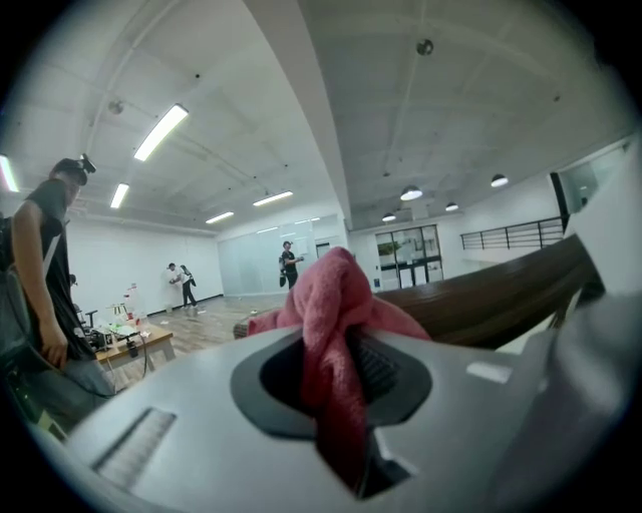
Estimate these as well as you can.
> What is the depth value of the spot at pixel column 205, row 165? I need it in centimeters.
280.3 cm or so.
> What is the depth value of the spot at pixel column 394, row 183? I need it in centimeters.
510.8 cm or so.
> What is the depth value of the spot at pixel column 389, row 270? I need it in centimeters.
726.3 cm or so.
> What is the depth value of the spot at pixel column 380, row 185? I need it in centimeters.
519.8 cm or so.
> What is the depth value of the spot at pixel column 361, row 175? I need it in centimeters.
451.5 cm or so.
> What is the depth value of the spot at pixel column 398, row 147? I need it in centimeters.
328.4 cm or so.
